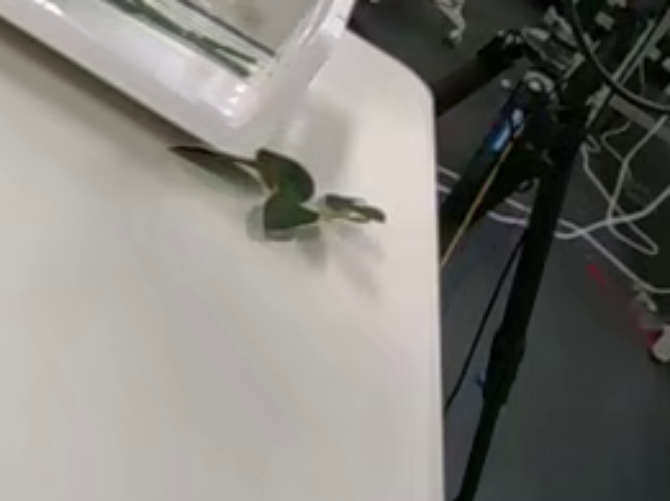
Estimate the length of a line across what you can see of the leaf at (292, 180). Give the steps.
Actual size ≈ 4.4 cm
Edges: (256, 163), (314, 191)
Size in the image = √((314 − 256)² + (191 − 163)²) = 64 px
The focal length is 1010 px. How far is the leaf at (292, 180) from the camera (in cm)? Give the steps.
Distance from the camera = focal length × actual size ÷ size in the image = 1010 × 4.4 ÷ 64 = 69.4 cm
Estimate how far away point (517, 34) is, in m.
1.34
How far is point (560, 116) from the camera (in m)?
1.20
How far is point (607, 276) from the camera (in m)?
3.06
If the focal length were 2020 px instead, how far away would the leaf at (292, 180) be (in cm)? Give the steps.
Distance from the camera = focal length × actual size ÷ size in the image = 2020 × 4.4 ÷ 64 = 138.9 cm
